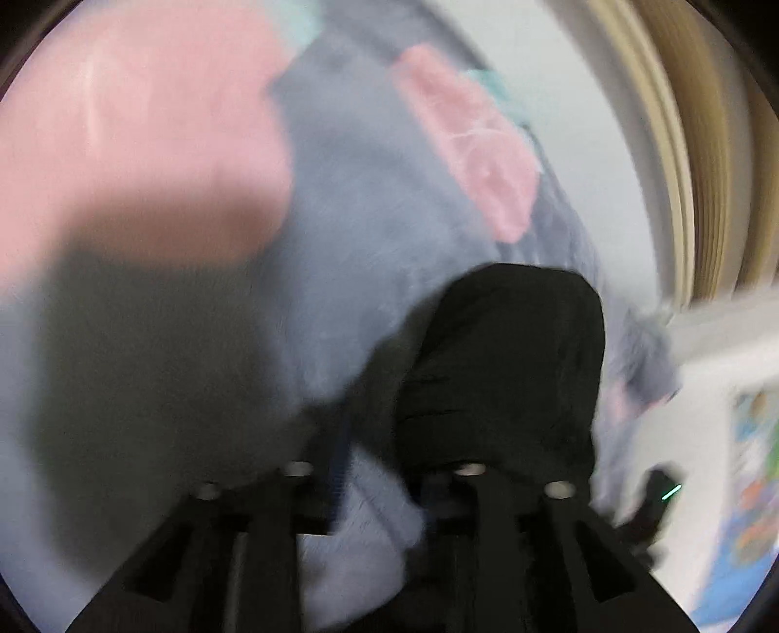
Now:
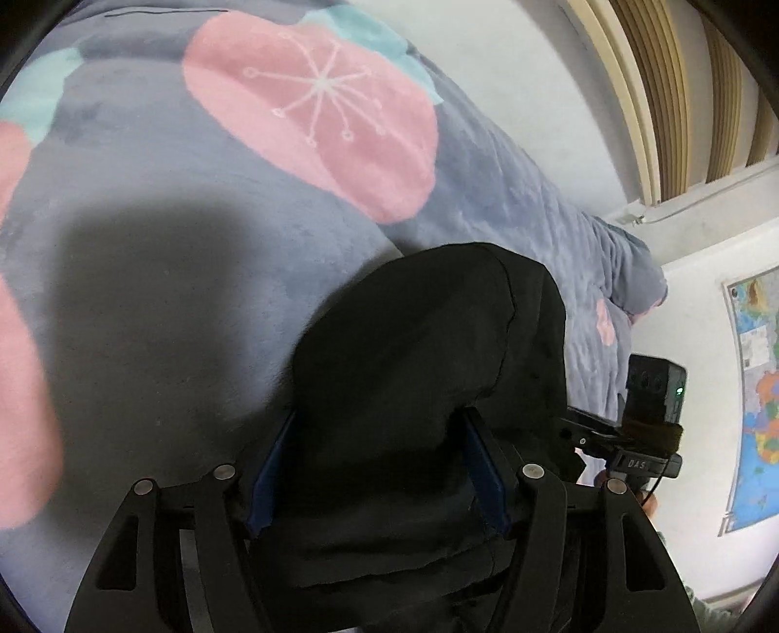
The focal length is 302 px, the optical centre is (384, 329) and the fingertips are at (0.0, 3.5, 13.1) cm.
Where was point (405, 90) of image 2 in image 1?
[521, 154]
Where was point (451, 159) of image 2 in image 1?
[540, 215]
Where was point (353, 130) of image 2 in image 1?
[489, 169]
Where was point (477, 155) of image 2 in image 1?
[556, 218]
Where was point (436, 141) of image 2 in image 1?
[534, 198]
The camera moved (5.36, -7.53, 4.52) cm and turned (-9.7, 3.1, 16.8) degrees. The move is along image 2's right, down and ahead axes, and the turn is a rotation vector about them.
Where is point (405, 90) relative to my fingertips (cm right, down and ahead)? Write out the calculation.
Same point in image 1: (521, 154)
Lens distortion: too large to triangulate
Depth ≈ 19.6 cm
Right of the camera ≈ 1.8 cm
Down from the camera ≈ -20.3 cm
Offset = (right, down, depth) - fingertips = (1.8, -20.3, 19.6) - (0.0, 3.5, 13.1) = (1.8, -23.8, 6.5) cm
Between the fingers? no
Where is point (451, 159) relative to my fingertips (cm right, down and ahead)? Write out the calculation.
Same point in image 1: (540, 215)
Lens distortion: too large to triangulate
Depth ≈ 23.0 cm
Right of the camera ≈ 5.9 cm
Down from the camera ≈ -14.9 cm
Offset = (right, down, depth) - fingertips = (5.9, -14.9, 23.0) - (0.0, 3.5, 13.1) = (5.9, -18.4, 9.9) cm
Between the fingers? no
